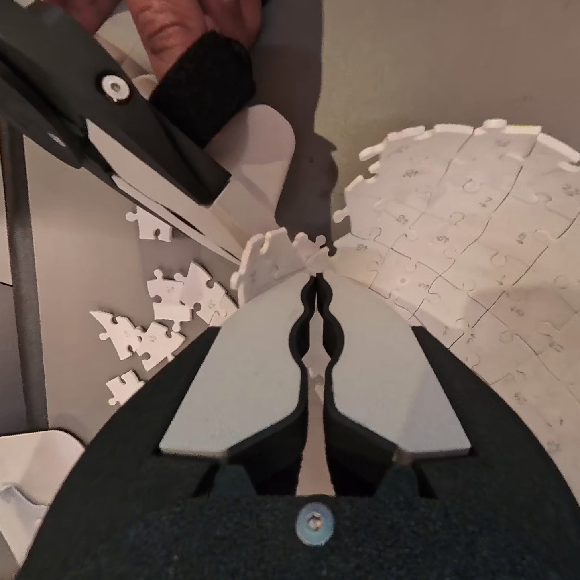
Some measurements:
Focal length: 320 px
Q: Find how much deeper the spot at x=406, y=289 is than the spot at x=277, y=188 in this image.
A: The gap is 25 mm.
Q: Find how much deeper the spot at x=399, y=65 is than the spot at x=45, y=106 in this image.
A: The gap is 41 mm.
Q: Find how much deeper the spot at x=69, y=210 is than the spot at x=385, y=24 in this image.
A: The gap is 89 mm.
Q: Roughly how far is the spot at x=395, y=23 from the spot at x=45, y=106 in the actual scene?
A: Around 143 mm.
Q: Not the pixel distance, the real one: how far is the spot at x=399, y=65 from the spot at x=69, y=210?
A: 223 mm
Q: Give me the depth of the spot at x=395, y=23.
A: Roughly 146 mm from the viewpoint.
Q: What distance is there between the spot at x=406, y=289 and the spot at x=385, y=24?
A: 122 mm or so.
